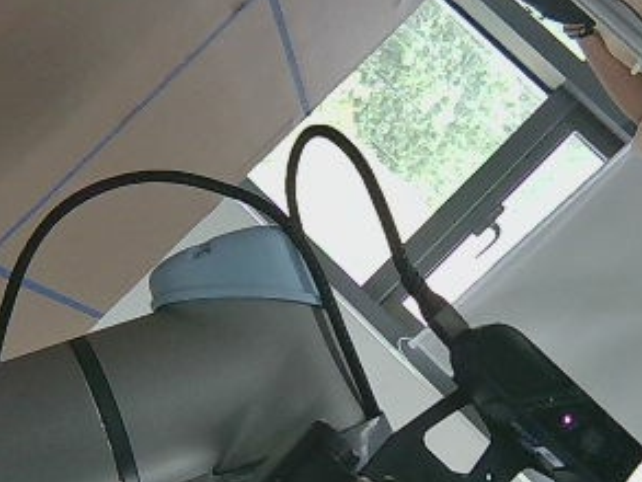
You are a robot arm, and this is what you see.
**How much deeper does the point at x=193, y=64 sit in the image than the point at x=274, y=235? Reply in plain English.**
Approximately 0.562 meters.

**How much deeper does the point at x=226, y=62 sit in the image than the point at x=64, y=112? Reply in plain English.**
Approximately 0.178 meters.

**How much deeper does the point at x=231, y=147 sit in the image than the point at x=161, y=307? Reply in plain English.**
Approximately 0.824 meters.

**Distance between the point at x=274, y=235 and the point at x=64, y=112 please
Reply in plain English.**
The distance is about 0.496 meters.

